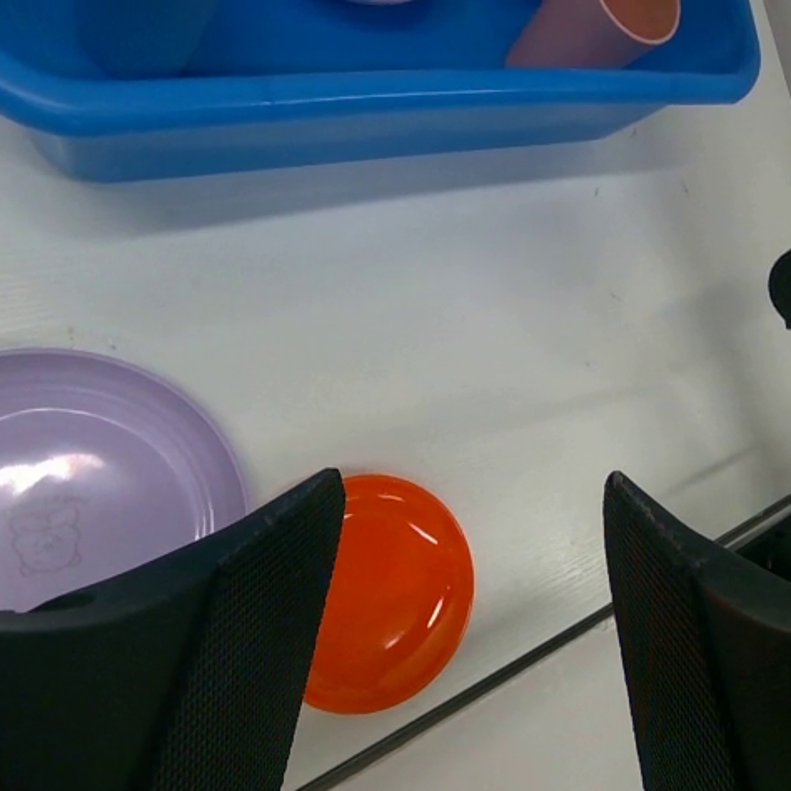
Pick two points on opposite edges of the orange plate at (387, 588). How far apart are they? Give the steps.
Actual span ≈ 14.6 cm
Opposite edges: (377, 711), (419, 486)
Span in pixels = √((419 − 377)² + (711 − 486)²) = 229 px
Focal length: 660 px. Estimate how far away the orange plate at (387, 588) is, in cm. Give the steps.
Distance from the camera = focal length × actual span / span in pixels = 660 × 14.6 / 229 = 42.1 cm
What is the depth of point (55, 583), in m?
0.347
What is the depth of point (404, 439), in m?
0.466
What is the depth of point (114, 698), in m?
0.062
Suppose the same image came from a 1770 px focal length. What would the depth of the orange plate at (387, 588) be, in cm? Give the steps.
Distance from the camera = focal length × actual span / span in pixels = 1770 × 14.6 / 229 = 112.8 cm
